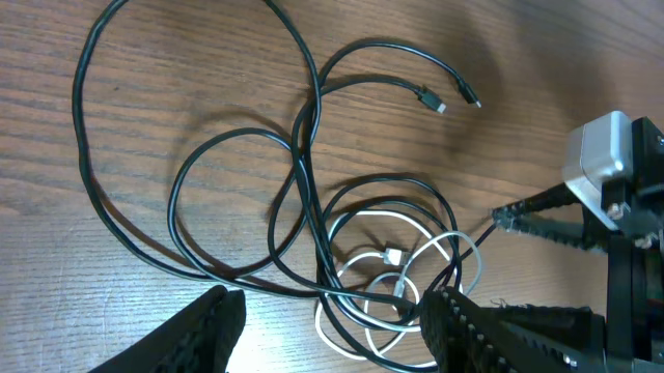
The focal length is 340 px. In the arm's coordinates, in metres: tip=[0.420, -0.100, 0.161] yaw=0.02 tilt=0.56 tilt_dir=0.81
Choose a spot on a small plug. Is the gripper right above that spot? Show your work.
Small plug: pixel (430, 98)
Spot straight below the gripper: (240, 217)
Gap right in the image ≈ 0.161 m
Gap up in the image ≈ 0.098 m
Image right, in the arm's axes = (cos(yaw), sin(yaw)) = (cos(0.02), sin(0.02)) = (1.000, 0.020)
Image up, in the arm's axes = (-sin(yaw), cos(yaw)) = (-0.020, 1.000)
Move = gap right × image right + gap up × image up = 0.161 × (1.000, 0.020) + 0.098 × (-0.020, 1.000) = (0.159, 0.101) m
Goal = tip + move = (0.420, -0.100) + (0.159, 0.101) = (0.579, 0.001) m
Distance to move = √(0.159² + 0.101²) = 0.188 m
Lined up (within 0.02 m)? 0.188 ≥ 0.02, so no
